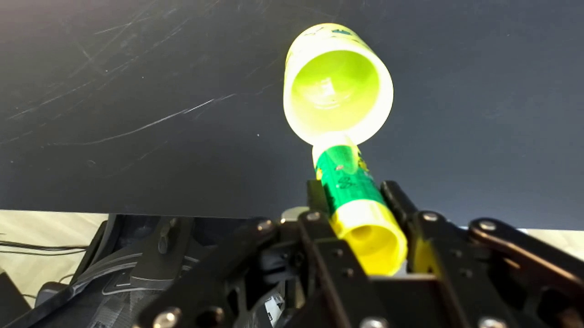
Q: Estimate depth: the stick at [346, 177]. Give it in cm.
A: about 16.0 cm
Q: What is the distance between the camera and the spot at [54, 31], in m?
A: about 0.323 m
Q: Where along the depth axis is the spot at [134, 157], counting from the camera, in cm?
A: about 40.1 cm
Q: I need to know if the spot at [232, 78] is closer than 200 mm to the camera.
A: no
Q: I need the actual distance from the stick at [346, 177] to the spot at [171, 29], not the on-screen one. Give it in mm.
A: about 258 mm
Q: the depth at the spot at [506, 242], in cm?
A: about 11.0 cm
